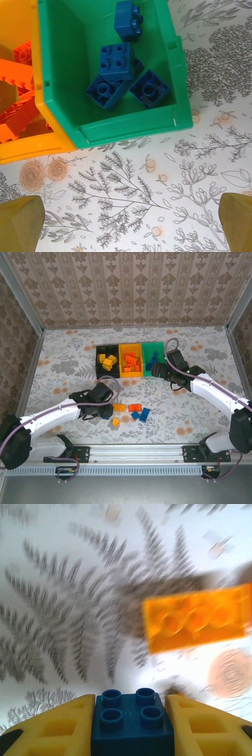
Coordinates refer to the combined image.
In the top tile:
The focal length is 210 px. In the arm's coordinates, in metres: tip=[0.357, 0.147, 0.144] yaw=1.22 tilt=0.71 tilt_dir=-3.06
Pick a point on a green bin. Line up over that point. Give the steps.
Green bin: at (180, 79)
Going straight down, the gripper lands at: (172, 182)
Gap right in the image ≈ 0.020 m
Gap up in the image ≈ 0.081 m
Image right, in the arm's axes = (cos(yaw), sin(yaw)) = (cos(1.22), sin(1.22)) = (0.344, 0.939)
Image up, in the arm's axes = (-sin(yaw), cos(yaw)) = (-0.939, 0.344)
Move = gap right × image right + gap up × image up = 0.020 × (0.344, 0.939) + 0.081 × (-0.939, 0.344) = (-0.069, 0.047) m
New position = tip + move = (0.357, 0.147) + (-0.069, 0.047) = (0.288, 0.194) m
Distance to move = √((-0.069)² + 0.047²) = 0.083 m
Already lined up (within 0.02 m)? 0.083 ≥ 0.02, so no
